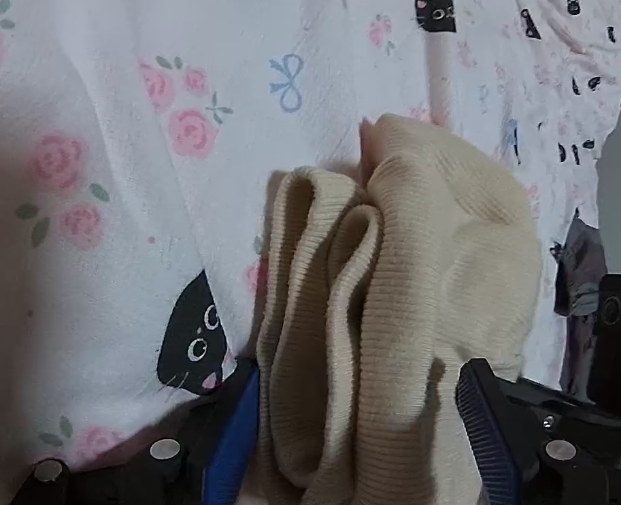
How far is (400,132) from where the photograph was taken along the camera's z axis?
134 millimetres

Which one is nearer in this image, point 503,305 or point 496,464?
point 496,464

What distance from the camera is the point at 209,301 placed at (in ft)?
0.305

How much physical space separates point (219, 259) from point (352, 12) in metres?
0.114

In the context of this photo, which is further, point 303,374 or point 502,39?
point 502,39

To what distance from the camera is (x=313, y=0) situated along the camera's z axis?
126mm

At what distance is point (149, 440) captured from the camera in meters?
0.079

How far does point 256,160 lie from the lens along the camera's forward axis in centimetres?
11.2

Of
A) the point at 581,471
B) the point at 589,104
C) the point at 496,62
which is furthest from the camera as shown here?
the point at 589,104

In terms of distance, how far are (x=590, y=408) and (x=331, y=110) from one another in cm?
14.6

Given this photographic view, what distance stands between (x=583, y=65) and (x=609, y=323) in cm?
55.4

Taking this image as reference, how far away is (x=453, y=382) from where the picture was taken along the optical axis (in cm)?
11.5

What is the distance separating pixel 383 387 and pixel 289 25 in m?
0.111

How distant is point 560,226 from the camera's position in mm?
390

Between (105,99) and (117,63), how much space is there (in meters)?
0.010

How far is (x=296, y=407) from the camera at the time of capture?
0.106m

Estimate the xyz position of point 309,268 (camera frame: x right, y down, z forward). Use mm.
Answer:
(0, 4, 112)

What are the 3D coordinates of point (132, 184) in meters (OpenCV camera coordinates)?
(-0.037, -0.014, 0.079)

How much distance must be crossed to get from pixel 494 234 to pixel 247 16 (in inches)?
4.20

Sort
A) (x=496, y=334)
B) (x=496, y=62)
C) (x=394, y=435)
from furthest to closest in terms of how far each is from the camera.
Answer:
(x=496, y=62)
(x=496, y=334)
(x=394, y=435)

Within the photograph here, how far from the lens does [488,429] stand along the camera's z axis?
0.266 ft

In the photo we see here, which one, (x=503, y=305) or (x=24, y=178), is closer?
(x=24, y=178)

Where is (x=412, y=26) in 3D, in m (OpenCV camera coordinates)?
(0.046, -0.110, 0.177)
